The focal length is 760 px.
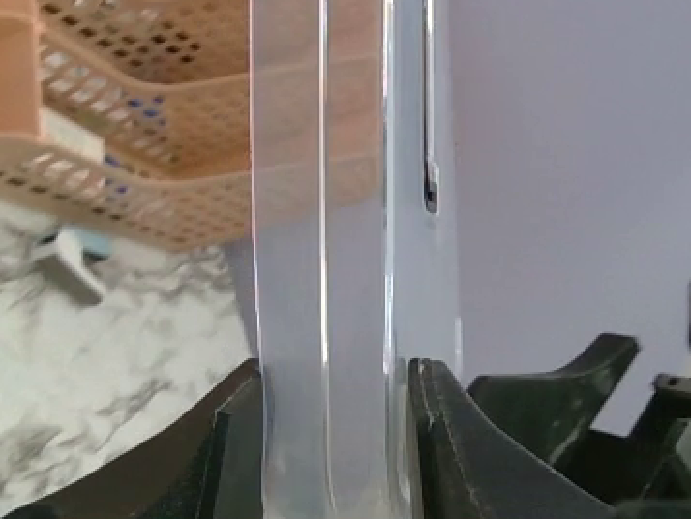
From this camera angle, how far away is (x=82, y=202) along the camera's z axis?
58.2 cm

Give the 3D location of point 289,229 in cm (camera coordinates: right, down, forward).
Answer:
(-1.0, -0.5, 13.2)

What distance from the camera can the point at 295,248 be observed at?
0.433 ft

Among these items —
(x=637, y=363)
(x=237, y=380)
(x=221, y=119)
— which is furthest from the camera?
(x=637, y=363)

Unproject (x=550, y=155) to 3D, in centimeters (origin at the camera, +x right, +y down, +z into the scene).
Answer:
(19.9, -10.0, 73.0)

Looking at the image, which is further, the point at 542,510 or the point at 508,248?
the point at 508,248

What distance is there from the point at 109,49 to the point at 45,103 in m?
0.117

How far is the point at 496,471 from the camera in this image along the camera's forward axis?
0.088 meters

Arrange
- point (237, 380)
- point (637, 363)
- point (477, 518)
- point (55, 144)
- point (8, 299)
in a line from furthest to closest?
point (637, 363)
point (8, 299)
point (55, 144)
point (237, 380)
point (477, 518)

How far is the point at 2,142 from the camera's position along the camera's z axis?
1.553 ft

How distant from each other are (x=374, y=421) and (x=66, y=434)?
483 mm

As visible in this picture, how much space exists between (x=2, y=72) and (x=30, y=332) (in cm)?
17.9

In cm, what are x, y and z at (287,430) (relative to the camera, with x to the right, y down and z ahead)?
(-1.0, 3.0, 13.4)

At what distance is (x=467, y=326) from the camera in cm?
77.2

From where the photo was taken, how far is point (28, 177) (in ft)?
1.729

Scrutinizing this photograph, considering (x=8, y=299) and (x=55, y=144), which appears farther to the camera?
(x=8, y=299)

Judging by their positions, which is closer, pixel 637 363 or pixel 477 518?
pixel 477 518

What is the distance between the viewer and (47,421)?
1.779 ft

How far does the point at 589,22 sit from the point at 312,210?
0.657 meters

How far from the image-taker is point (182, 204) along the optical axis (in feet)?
2.013

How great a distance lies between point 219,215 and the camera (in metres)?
0.649

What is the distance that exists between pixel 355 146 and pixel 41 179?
45.8cm

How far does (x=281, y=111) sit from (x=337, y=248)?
2.5 cm
